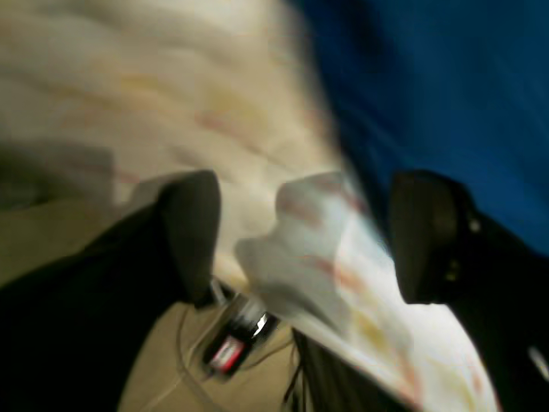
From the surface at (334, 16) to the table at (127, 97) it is 0.090 meters.
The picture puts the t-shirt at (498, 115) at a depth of 0.142 meters.
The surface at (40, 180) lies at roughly 0.129 meters from the camera.
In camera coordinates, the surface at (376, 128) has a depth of 0.140 meters.
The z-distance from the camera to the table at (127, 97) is 0.129 meters.
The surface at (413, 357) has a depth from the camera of 0.150 meters.
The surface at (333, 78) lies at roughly 0.134 meters from the camera.
